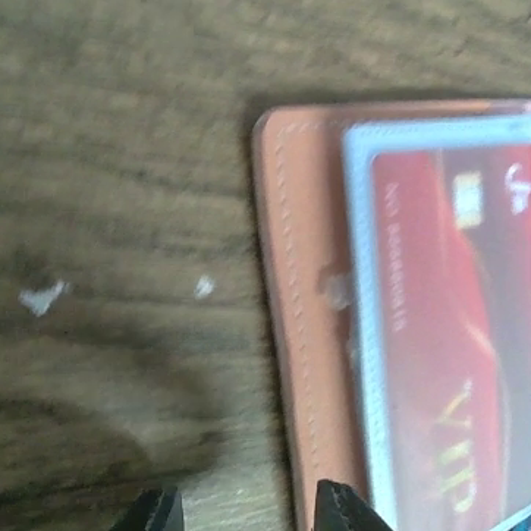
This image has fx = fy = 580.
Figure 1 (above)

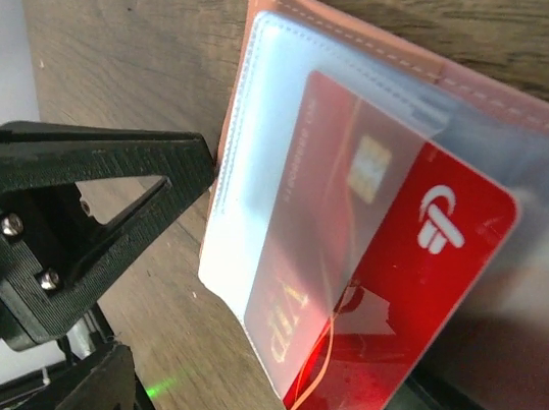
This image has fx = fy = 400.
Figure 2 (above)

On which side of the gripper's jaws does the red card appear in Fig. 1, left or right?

Right.

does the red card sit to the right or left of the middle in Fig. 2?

Right.

